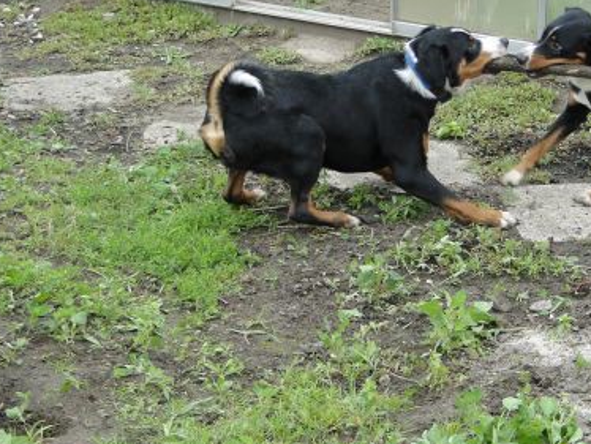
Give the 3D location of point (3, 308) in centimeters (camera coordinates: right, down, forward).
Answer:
(-131, 39, 675)

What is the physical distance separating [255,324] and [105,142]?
2797 mm

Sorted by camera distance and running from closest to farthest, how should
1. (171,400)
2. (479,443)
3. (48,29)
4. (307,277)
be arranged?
(479,443), (171,400), (307,277), (48,29)

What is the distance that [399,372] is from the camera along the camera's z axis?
20.1 ft

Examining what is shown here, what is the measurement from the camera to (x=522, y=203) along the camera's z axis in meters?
7.97

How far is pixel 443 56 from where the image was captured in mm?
7691

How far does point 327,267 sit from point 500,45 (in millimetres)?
1628

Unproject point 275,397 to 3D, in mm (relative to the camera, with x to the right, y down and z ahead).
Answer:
(-78, 699, 5927)

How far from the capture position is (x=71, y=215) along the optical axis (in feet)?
25.9

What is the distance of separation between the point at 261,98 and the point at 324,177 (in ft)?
3.53

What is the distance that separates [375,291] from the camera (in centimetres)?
688

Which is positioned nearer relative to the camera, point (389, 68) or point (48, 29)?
point (389, 68)

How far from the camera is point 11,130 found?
9323 mm

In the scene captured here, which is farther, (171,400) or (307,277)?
(307,277)

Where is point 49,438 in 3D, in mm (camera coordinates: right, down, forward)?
(-932, 823, 5699)

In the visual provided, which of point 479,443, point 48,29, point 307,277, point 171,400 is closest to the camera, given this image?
point 479,443

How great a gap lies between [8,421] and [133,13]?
6.56m

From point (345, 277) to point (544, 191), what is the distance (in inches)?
61.5

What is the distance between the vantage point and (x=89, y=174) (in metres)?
8.52

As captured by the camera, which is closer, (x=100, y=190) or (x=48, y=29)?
(x=100, y=190)

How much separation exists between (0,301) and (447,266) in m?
2.10

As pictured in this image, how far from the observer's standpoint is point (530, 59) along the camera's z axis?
25.5 ft

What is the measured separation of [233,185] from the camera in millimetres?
7949
